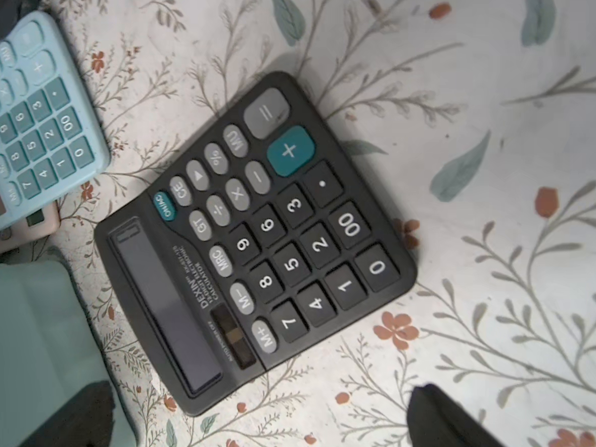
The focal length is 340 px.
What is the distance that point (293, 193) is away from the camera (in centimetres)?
17.1

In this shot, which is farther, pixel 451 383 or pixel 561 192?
pixel 451 383

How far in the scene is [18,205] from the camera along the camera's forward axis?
0.786 ft

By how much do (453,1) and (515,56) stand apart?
0.03 meters

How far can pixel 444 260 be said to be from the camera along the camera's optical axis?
171 mm

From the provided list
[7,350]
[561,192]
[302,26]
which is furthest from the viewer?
[7,350]

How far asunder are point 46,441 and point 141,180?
190 mm

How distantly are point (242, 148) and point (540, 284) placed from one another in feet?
0.48

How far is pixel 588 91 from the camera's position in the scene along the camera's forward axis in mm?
141

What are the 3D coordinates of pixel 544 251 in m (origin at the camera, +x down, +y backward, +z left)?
(0.010, -0.156, -0.102)

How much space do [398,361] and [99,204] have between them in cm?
23.2

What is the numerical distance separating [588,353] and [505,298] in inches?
1.34

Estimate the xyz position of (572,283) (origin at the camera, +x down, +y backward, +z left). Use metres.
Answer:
(0.022, -0.154, -0.112)

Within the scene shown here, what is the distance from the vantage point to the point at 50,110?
0.749ft

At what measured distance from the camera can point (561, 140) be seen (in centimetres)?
14.7

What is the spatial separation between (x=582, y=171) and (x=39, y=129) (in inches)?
12.50

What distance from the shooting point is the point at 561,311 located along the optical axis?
0.515 feet

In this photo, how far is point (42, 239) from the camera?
0.950 ft

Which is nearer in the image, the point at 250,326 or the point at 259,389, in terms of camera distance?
the point at 250,326

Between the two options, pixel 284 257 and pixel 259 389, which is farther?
pixel 259 389

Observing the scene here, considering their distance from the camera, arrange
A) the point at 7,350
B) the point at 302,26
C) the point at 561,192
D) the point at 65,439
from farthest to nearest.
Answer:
the point at 7,350 > the point at 302,26 > the point at 561,192 > the point at 65,439

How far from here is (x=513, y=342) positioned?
0.543 ft

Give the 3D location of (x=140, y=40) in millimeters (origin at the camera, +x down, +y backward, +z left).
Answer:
(-115, -214, 107)
